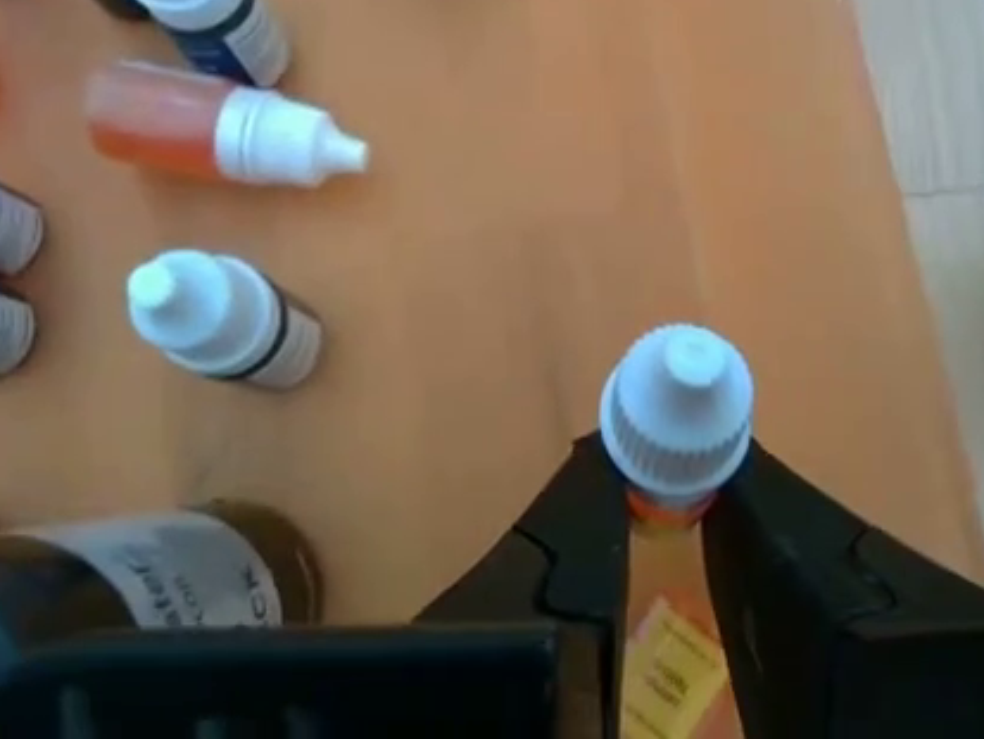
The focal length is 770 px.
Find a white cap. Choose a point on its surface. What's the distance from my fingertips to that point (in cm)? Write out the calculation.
Where the fingertips would meet: pixel (655, 453), depth ≈ 11.0 cm
White cap: pixel (676, 419), depth ≈ 7.5 cm
Ahead = object depth − fingertip depth = 7.5 − 11.0 = -3.5 cm
Right of the fingertips ≈ -0.1 cm
Down from the fingertips ≈ -0.9 cm
Distance = √(ahead² + right² + down²) = √((-3.5)² + (-0.1)² + (-0.9)²) = 3.6 cm
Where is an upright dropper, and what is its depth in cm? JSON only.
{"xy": [224, 321], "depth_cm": 11.4}
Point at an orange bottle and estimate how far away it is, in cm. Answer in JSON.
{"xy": [207, 127], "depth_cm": 14.2}
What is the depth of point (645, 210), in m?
0.155
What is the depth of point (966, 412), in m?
0.144
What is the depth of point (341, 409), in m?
0.147
